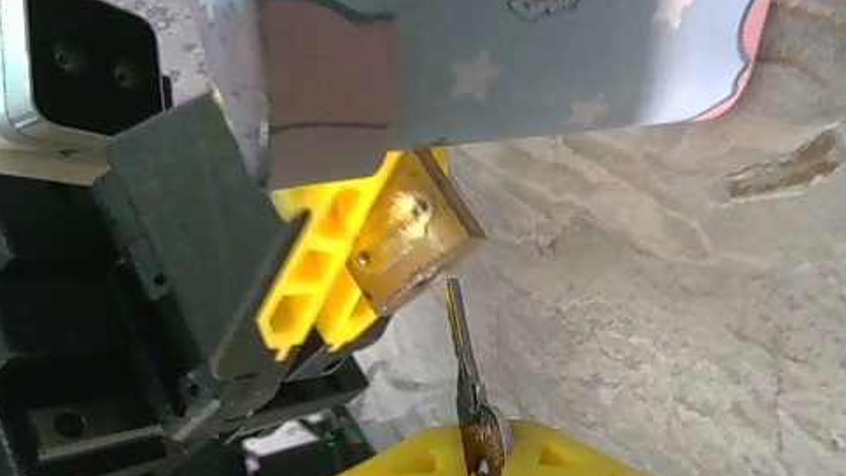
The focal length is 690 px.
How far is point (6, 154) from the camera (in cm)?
17.4
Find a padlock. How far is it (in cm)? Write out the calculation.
Location: (414, 231)
Opposite edges: (350, 270), (454, 188)
Size in pixels = √((454 − 350)² + (270 − 188)²) = 132 px
Real size ≈ 3.0 cm
Distance from the camera = focal length × real size / size in pixels = 690 × 3.0 / 132 = 15.7 cm
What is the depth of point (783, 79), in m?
0.10
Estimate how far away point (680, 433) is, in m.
0.14
